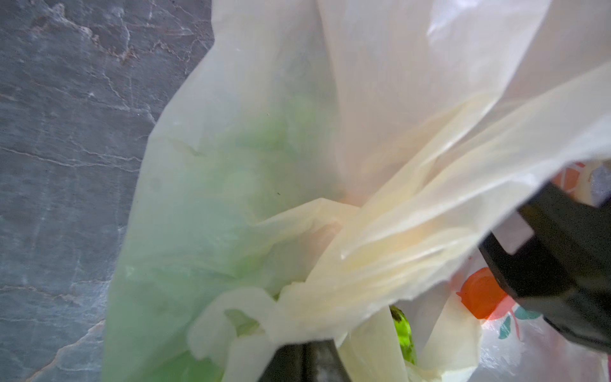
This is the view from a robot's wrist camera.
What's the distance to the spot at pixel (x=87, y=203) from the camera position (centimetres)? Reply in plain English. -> From the viewpoint of this photo, the spot at pixel (x=87, y=203) is 11.3 cm away.
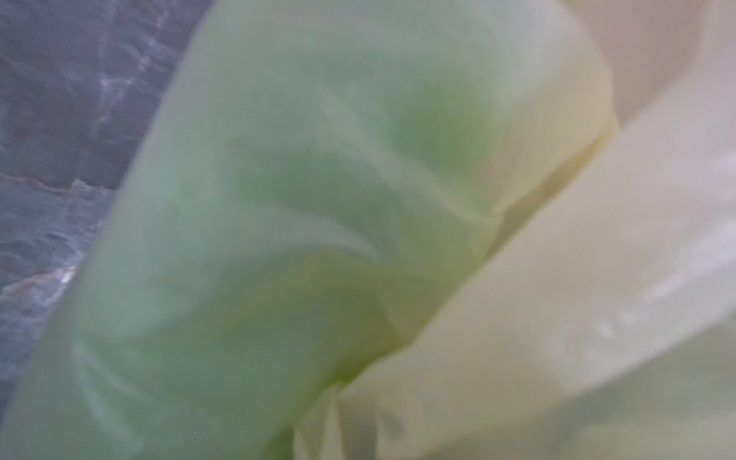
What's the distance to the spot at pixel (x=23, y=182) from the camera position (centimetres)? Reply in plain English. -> From the viewpoint of this photo, the spot at pixel (x=23, y=182) is 7.9 cm away.
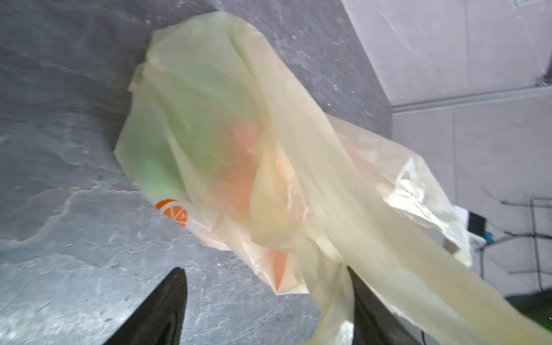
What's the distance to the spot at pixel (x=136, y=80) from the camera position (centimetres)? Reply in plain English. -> From the viewpoint of this photo, the spot at pixel (x=136, y=80) is 18.8 cm away.
